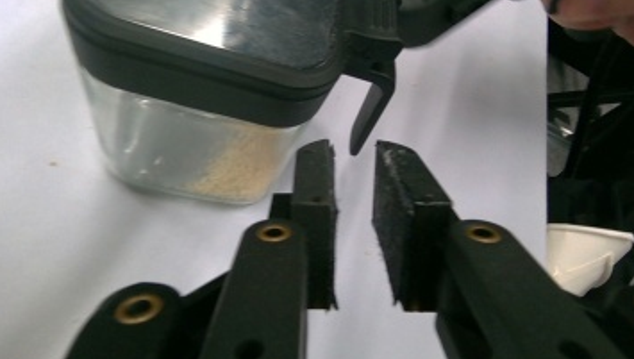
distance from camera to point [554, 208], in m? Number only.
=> 0.262
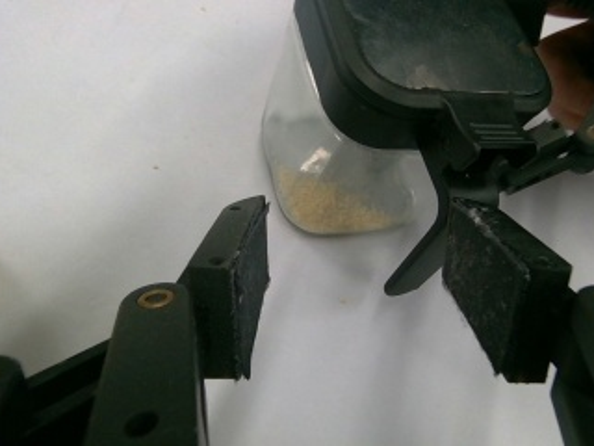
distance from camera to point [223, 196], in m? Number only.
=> 0.177
